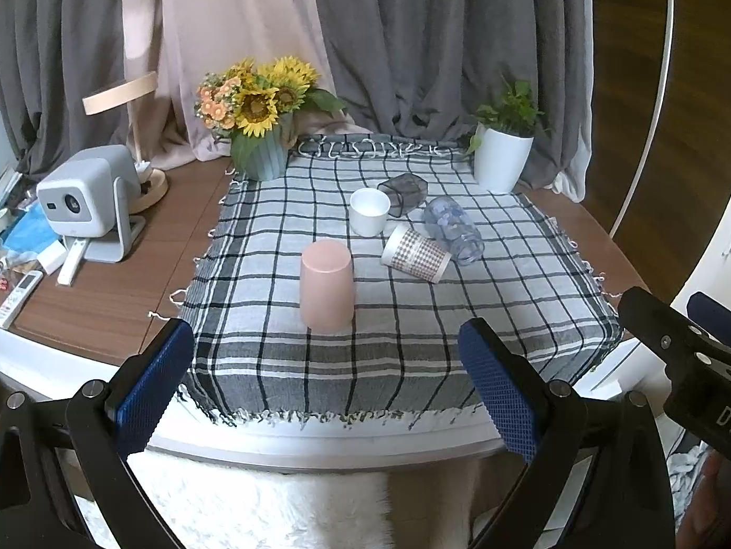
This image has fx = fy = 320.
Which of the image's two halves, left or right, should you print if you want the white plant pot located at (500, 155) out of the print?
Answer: Left
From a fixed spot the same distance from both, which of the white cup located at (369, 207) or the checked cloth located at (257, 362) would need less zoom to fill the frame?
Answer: The checked cloth
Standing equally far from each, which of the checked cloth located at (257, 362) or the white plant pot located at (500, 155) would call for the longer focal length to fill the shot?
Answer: The white plant pot
